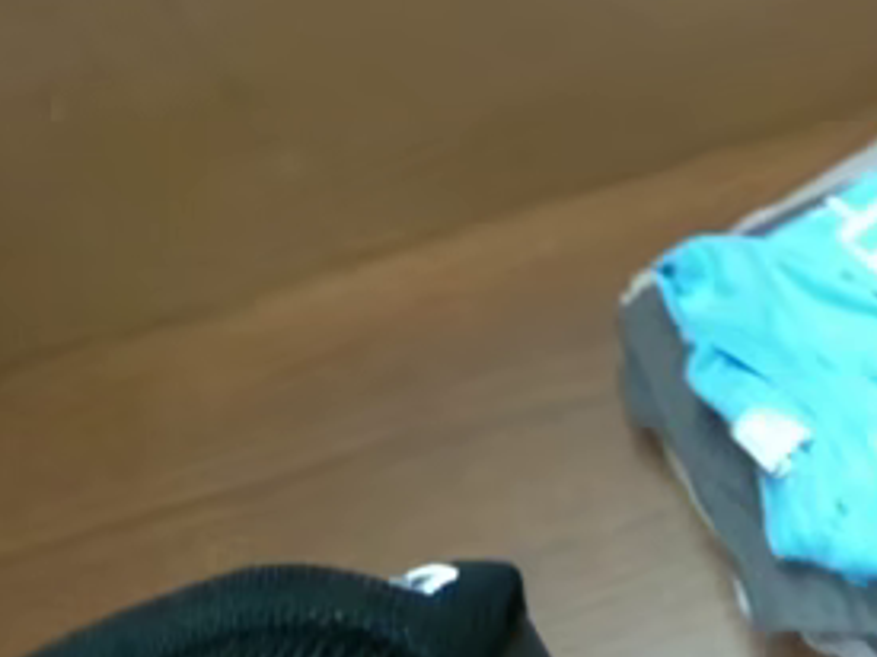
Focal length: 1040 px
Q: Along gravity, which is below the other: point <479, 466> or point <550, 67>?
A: point <479, 466>
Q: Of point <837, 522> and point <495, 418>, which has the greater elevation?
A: point <837, 522>
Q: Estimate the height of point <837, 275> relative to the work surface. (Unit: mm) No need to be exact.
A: 112 millimeters
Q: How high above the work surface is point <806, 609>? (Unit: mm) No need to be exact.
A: 89 millimeters
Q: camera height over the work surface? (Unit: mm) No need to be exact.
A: 596 millimeters
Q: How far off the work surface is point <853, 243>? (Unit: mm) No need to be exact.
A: 112 millimeters
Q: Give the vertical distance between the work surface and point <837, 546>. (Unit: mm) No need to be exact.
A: 117 millimeters
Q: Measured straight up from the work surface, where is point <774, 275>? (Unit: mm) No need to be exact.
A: 111 millimeters
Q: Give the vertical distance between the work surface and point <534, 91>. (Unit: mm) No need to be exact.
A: 117 millimeters
